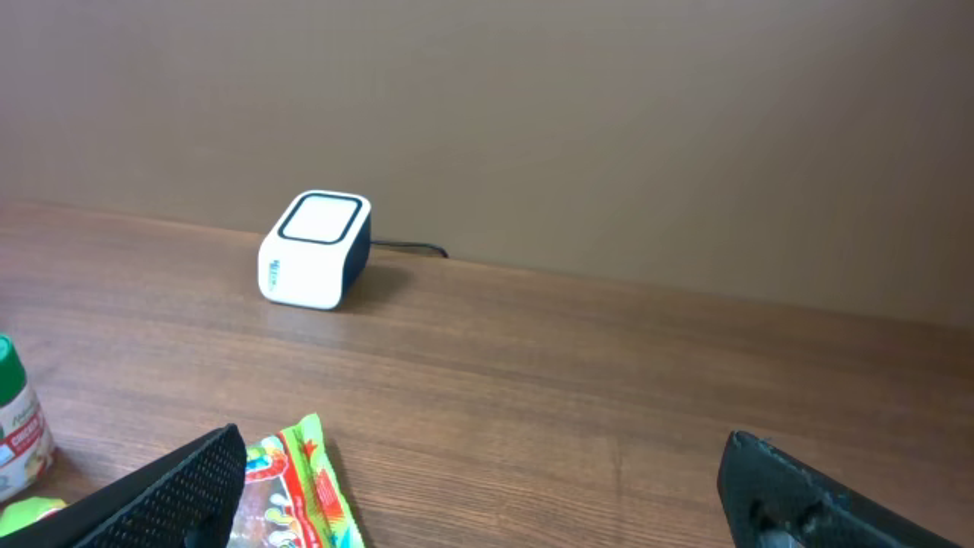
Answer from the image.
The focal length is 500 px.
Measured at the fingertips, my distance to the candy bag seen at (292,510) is two hundred eleven millimetres.
